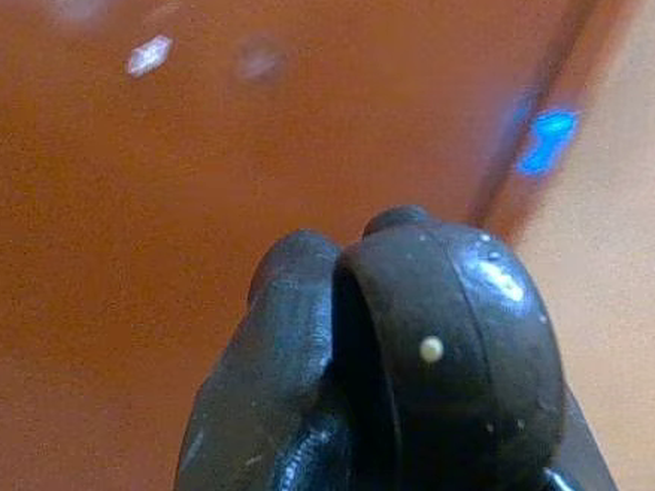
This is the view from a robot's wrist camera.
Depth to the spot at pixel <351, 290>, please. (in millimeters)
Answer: 62 mm
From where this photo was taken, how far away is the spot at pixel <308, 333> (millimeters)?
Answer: 66 mm
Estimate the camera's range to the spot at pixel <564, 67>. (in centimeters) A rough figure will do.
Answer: 56 cm
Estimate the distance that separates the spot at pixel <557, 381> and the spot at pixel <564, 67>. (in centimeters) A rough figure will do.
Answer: 56 cm
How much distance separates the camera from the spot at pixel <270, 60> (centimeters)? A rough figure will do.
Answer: 64 cm
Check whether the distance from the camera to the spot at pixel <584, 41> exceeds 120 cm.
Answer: No
